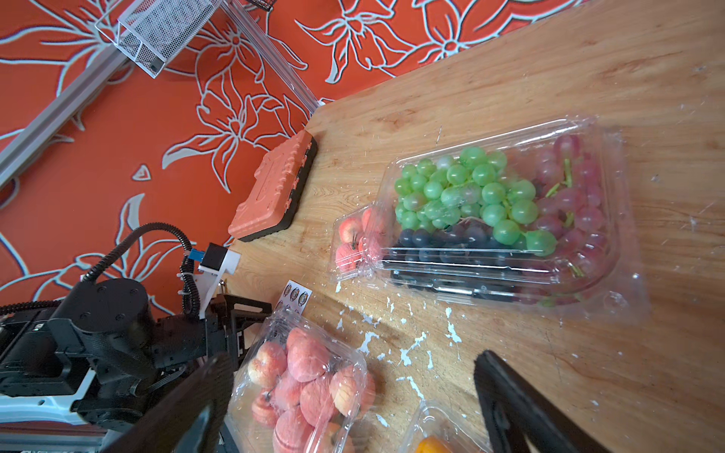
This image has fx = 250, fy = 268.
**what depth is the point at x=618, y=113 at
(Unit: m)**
Roughly 0.259 m.

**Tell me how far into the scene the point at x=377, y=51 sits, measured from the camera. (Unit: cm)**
I'd estimate 62.5 cm.

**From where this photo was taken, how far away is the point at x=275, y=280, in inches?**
19.4 in from the camera.

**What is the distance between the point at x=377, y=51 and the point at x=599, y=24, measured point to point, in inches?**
That's roughly 16.6 in.

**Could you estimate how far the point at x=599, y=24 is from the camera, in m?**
Approximately 0.330 m.

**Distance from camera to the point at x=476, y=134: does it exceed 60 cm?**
No.

